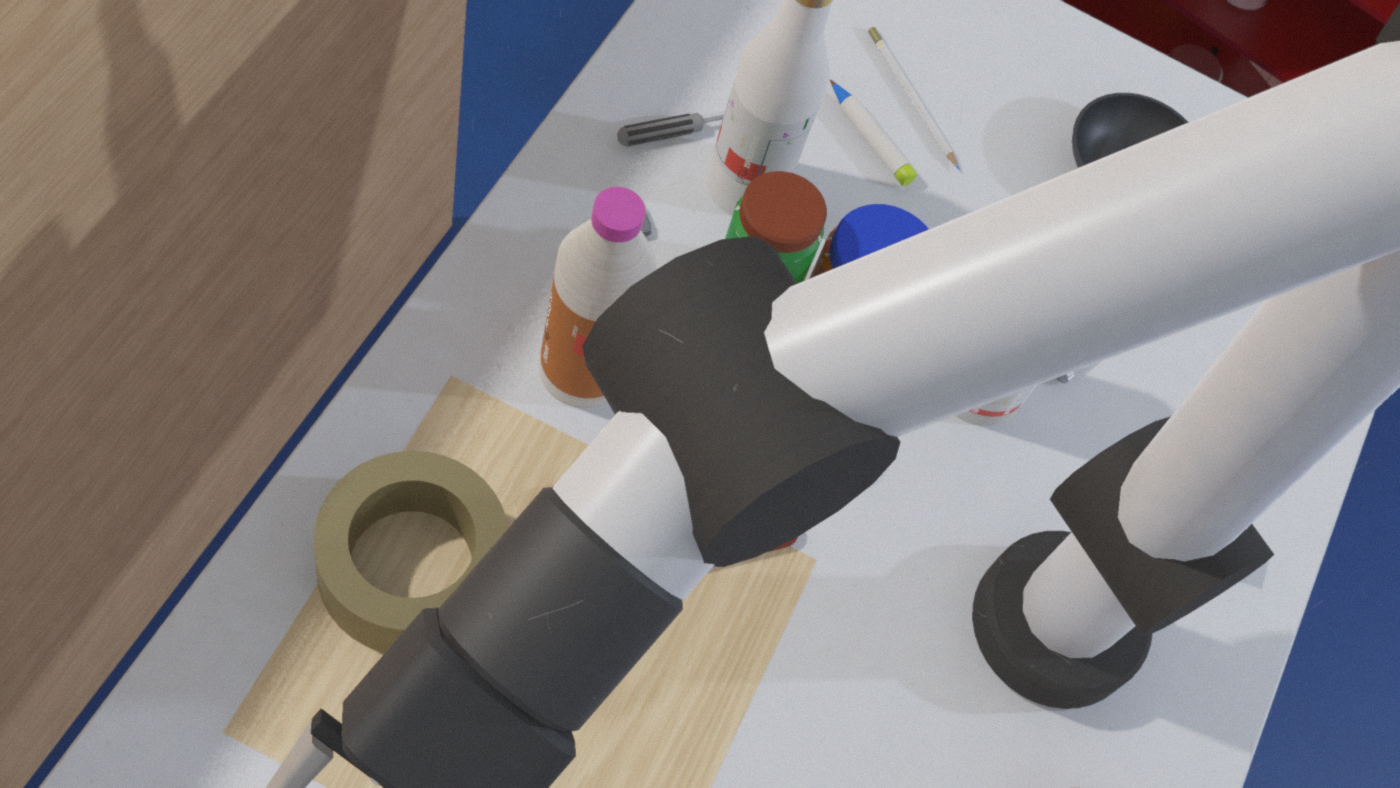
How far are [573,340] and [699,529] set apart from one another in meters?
0.45

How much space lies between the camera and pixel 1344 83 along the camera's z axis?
532mm

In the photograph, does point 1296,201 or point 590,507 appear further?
point 590,507

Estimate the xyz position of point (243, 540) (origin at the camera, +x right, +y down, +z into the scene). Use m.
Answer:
(-0.283, 0.091, 1.022)

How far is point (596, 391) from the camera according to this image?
108.3 cm

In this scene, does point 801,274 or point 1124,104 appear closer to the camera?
point 801,274

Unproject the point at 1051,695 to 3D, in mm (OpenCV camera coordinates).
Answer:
(222, 190, 1040)

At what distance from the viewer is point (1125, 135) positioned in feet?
4.22

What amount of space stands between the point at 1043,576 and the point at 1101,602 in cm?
6.2

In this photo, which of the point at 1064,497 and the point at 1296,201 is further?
the point at 1064,497

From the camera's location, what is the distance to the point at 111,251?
4.233ft

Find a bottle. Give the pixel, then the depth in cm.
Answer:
(590, 290), 97.9 cm

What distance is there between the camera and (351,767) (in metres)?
0.97

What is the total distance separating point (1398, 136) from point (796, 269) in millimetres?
575

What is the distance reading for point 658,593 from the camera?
23.61 inches

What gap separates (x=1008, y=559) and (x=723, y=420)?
1.738 ft

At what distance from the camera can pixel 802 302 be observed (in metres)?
0.59

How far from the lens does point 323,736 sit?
0.61 m
